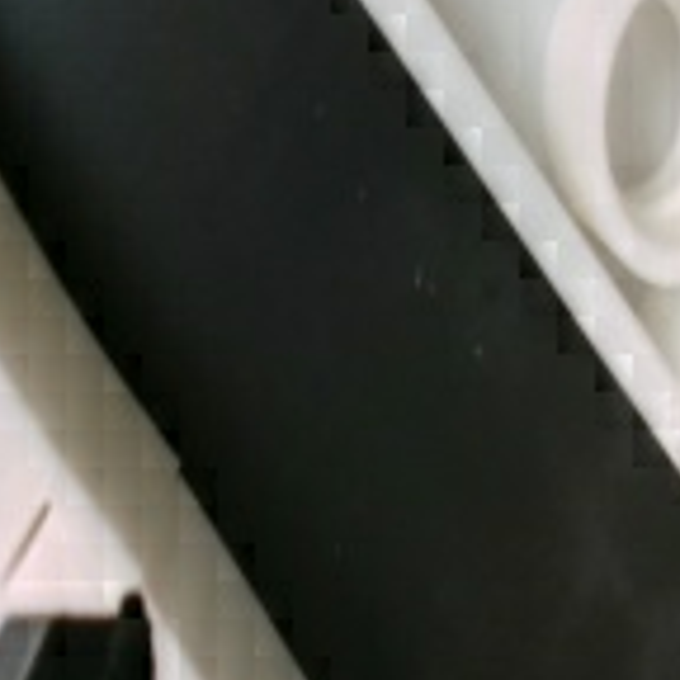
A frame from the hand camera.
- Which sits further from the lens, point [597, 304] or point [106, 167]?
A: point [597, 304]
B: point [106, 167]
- B
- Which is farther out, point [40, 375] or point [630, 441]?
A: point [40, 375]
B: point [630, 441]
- B
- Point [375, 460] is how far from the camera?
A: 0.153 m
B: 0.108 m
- A
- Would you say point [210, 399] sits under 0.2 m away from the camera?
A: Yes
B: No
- A
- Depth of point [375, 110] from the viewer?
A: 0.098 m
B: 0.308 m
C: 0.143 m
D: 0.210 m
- C
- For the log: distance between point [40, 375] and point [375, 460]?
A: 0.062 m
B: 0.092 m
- A
